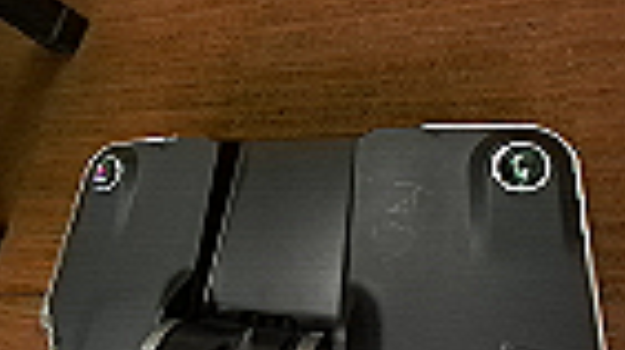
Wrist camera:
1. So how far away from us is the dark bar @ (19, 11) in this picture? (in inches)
Maybe 36.1 in.
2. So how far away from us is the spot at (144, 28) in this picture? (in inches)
Maybe 38.2 in.
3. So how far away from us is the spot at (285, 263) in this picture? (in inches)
Maybe 19.3 in.
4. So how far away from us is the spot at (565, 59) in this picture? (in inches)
Maybe 26.4 in.
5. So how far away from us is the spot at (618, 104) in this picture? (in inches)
Maybe 24.8 in.
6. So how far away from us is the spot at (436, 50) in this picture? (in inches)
Maybe 29.0 in.
